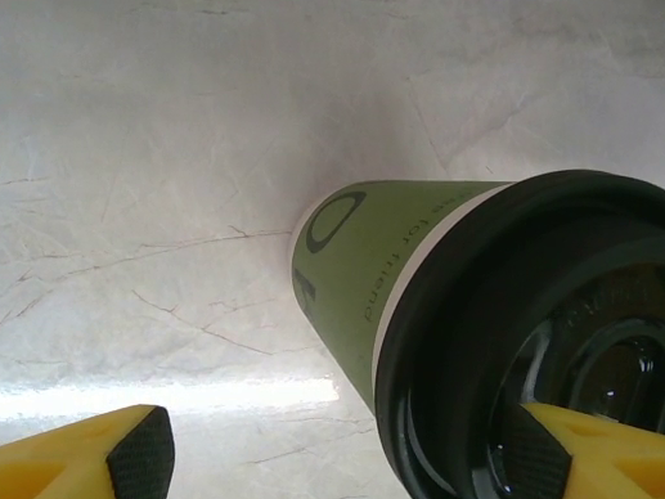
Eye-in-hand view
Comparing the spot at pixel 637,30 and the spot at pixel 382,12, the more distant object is the spot at pixel 637,30.
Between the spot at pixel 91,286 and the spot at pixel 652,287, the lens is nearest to the spot at pixel 652,287.
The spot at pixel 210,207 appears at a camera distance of nineteen centimetres.
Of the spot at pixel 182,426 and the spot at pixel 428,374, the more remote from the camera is the spot at pixel 182,426.
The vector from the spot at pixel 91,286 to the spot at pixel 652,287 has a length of seventeen centimetres.
